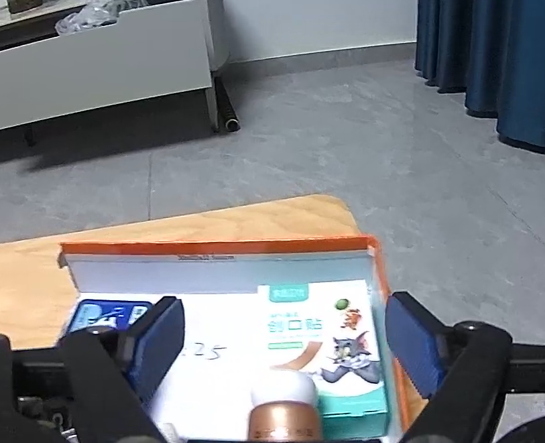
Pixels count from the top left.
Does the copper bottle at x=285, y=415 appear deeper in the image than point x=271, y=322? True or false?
False
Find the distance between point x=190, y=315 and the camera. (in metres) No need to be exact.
Approx. 0.35 metres
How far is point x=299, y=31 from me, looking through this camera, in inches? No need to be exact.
Approx. 67 inches
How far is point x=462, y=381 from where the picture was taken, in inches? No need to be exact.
Approx. 3 inches
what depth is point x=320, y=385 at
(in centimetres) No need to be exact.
Approx. 26 centimetres
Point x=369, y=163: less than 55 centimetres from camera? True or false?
False
